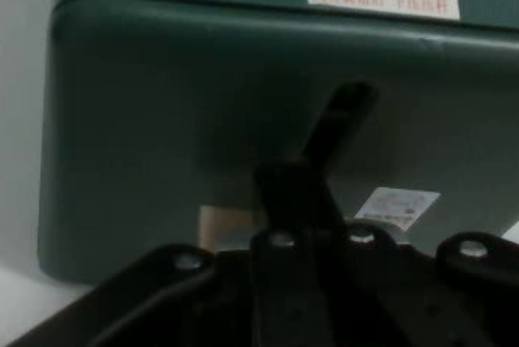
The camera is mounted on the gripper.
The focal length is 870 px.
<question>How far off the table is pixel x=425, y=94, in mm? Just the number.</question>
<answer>150</answer>
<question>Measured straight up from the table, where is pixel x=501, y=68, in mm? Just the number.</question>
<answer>158</answer>
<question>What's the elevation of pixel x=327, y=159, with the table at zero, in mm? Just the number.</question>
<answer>118</answer>
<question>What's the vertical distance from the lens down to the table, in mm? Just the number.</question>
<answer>297</answer>
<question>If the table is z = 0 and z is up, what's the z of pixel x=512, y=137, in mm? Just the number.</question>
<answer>134</answer>
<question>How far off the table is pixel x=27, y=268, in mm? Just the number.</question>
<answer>0</answer>
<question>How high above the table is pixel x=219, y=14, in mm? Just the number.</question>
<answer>162</answer>
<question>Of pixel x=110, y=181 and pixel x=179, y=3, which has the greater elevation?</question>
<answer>pixel x=179, y=3</answer>
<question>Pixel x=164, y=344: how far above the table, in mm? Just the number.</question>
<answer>163</answer>
